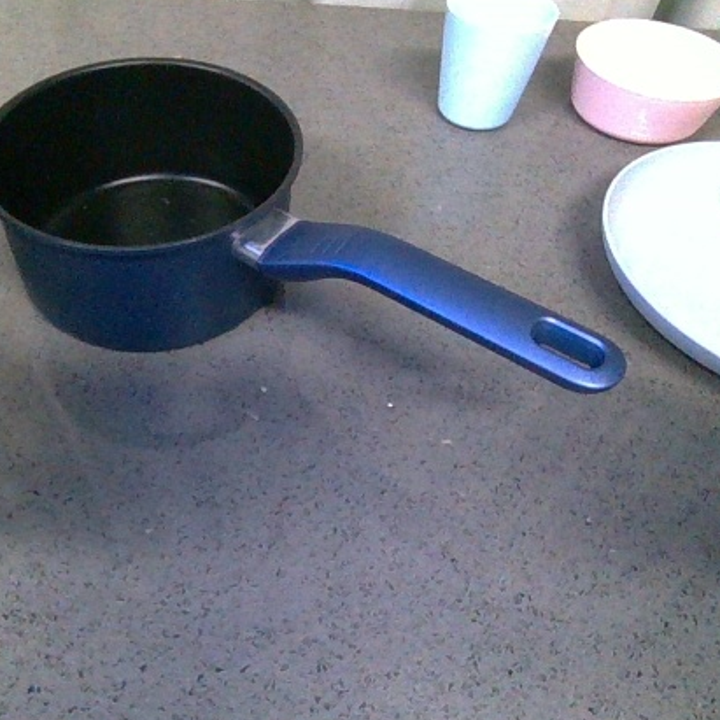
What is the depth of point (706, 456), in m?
0.35
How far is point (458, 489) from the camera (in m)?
0.34
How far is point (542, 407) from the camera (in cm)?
37.3
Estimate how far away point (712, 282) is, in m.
0.43
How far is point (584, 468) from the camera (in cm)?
34.6
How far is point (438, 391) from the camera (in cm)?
37.4
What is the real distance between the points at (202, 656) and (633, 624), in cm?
18.8
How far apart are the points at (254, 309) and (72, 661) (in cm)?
20.1
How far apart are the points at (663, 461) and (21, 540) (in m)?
0.32
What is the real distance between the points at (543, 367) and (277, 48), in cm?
45.6
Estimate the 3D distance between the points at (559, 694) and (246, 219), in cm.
24.8
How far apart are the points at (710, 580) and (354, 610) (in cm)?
16.5
